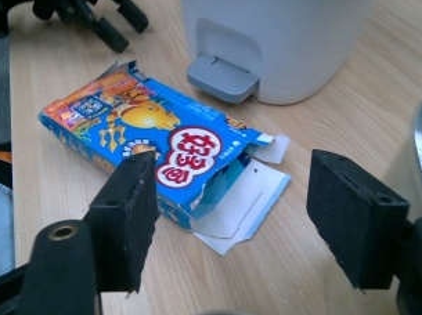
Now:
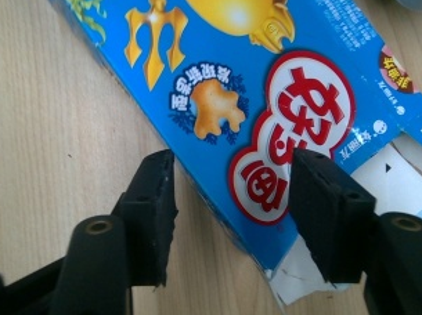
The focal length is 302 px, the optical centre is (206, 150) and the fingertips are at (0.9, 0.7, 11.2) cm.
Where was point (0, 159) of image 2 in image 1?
[45, 222]
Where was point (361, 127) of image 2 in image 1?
[227, 146]
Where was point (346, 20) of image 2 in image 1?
[204, 111]
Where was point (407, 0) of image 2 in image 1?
[229, 99]
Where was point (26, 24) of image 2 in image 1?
[57, 159]
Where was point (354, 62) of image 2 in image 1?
[213, 124]
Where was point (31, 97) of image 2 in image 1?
[60, 188]
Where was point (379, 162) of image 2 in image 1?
[250, 168]
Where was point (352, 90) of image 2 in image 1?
[217, 134]
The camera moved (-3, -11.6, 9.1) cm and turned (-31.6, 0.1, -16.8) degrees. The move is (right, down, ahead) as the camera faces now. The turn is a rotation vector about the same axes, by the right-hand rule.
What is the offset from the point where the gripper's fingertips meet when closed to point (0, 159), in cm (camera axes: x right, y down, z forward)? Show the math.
Same point in image 1: (45, 222)
Lens distortion: small
Corrected for the turn = (45, 222) rotated by (31.6, -0.1, 16.8) degrees = (44, -2)
Disparity in y = -2 − 159 = -161 px
Pixels from centre = -2 − 150 = -152 px
Depth = (focal length × move down − pixels from centre × move ahead) / disparity = (302 × (-11.6) − (-152) × 9.1) / (-161) = (-3503.2 − (-1383.2)) / (-161) = -2120 / (-161) = 13.2 cm
Right of the camera = (x − centre x) × depth / focal length = (0 − 206) × 13.2 / 302 = -9.0 cm
Down from the camera = (y − centre y) × depth / focal length = (159 − 150) × 13.2 / 302 = 0.4 cm
From the fingertips = (right, down, depth) − fingertips = (-9.0, 0.4, 13.2) − (0.9, 0.7, 11.2) = (-9.9, -0.3, 2.0) cm
Between the fingers? no
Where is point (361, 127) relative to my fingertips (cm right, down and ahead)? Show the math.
Same point in image 1: (227, 146)
Lens distortion: small
Corrected for the turn = (227, 146) rotated by (31.6, -0.1, 16.8) degrees = (258, -30)
Disparity in y = -30 − 127 = -157 px
Pixels from centre = -30 − 150 = -180 px
Depth = (focal length × move down − pixels from centre × move ahead) / disparity = (302 × (-11.6) − (-180) × 9.1) / (-157) = (-3503.2 − (-1638)) / (-157) = -1865.2 / (-157) = 11.9 cm
Right of the camera = (x − centre x) × depth / focal length = (361 − 206) × 11.9 / 302 = 6.1 cm
Down from the camera = (y − centre y) × depth / focal length = (127 − 150) × 11.9 / 302 = -0.9 cm
From the fingertips = (right, down, depth) − fingertips = (6.1, -0.9, 11.9) − (0.9, 0.7, 11.2) = (5.2, -1.6, 0.7) cm
Between the fingers? no
